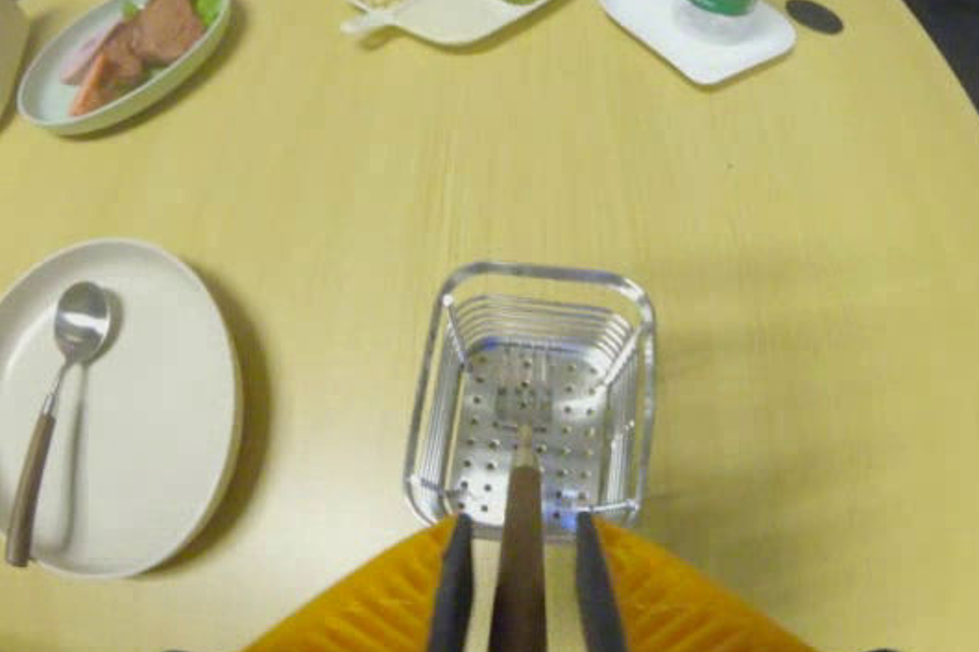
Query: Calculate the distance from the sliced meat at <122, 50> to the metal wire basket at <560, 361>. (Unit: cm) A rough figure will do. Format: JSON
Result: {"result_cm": 45}
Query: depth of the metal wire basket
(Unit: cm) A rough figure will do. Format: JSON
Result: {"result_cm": 29}
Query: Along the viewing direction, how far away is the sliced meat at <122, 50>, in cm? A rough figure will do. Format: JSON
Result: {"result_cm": 37}
